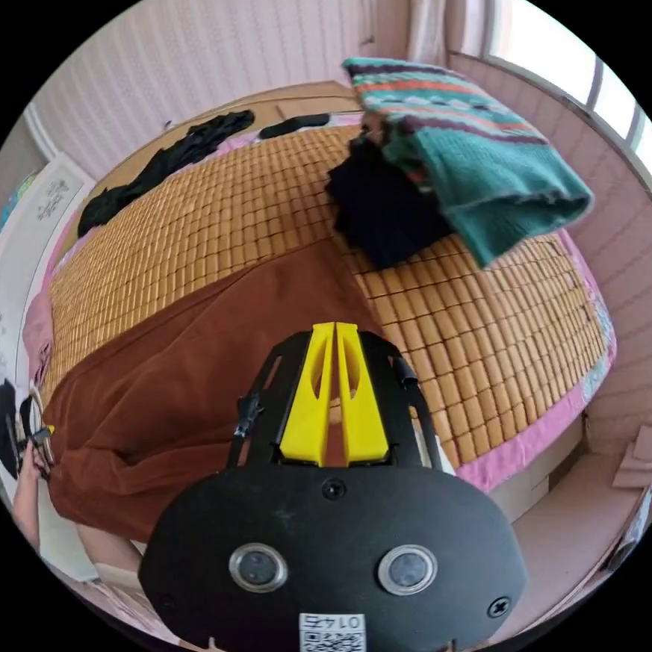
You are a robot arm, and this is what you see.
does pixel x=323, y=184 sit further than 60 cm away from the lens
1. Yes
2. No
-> 2
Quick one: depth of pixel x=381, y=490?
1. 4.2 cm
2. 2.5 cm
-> 1
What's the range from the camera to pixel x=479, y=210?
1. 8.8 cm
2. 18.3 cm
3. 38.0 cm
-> 2
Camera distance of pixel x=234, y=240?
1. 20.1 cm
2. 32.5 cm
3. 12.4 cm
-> 2
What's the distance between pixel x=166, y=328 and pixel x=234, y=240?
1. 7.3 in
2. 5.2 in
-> 1
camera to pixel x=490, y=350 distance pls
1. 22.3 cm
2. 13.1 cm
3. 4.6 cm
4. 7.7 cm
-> 1
